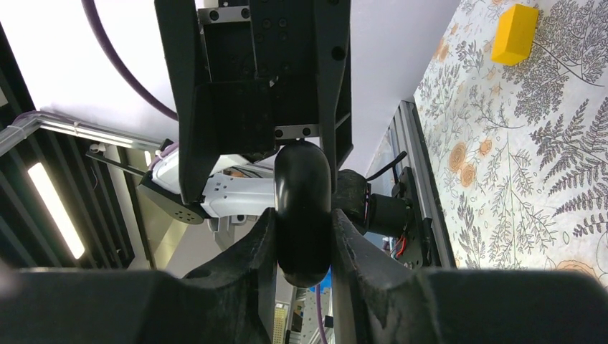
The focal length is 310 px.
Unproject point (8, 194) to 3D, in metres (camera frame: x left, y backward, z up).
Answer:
(2.052, -2.108, -0.131)

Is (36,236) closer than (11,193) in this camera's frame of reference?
No

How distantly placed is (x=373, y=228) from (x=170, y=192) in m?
0.314

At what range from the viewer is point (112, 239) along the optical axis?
352.9 centimetres

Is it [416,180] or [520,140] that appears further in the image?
[416,180]

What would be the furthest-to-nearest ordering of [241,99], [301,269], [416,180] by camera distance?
[416,180], [241,99], [301,269]

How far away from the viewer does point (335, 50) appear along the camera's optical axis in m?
0.173

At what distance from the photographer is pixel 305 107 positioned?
0.200 meters

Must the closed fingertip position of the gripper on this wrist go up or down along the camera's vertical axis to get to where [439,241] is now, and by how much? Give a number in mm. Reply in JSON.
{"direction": "down", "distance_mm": 69}

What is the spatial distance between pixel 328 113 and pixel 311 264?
7.6 cm

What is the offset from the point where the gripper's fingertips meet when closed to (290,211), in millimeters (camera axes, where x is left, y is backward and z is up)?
(6, 26, 4)

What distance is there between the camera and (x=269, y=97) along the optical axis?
0.636 feet

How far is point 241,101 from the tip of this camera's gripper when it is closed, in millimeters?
89

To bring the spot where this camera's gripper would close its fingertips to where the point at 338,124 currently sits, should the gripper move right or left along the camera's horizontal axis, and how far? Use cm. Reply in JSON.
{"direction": "right", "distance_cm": 2.0}

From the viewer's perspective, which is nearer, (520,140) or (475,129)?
(520,140)

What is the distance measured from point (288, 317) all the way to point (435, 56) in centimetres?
216.7

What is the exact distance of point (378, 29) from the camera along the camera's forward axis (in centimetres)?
59.4

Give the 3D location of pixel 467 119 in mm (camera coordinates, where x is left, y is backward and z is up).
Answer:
(-206, -397, 72)

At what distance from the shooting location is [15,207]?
85.93 inches

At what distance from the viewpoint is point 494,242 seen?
295 millimetres

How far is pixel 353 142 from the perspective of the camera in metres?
0.786

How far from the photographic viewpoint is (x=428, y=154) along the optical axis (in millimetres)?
497

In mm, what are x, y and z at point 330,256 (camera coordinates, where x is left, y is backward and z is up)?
(-10, -129, -34)

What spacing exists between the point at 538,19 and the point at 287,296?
2355mm

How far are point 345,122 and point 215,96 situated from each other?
88mm

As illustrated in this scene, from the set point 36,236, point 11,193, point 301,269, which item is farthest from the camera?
point 36,236

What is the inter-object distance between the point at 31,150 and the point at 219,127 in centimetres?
276.4
